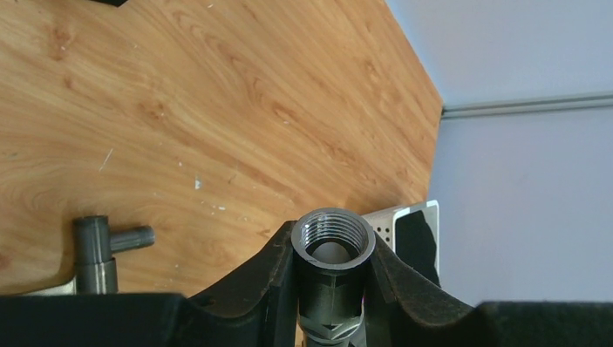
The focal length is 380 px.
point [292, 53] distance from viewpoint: 52.3 centimeters
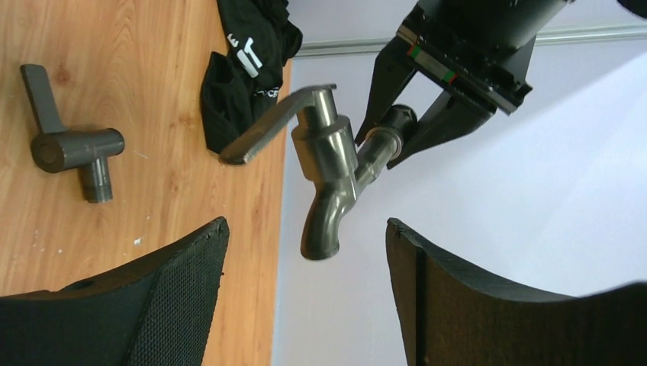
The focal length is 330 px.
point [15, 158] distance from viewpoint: 23.4 centimeters
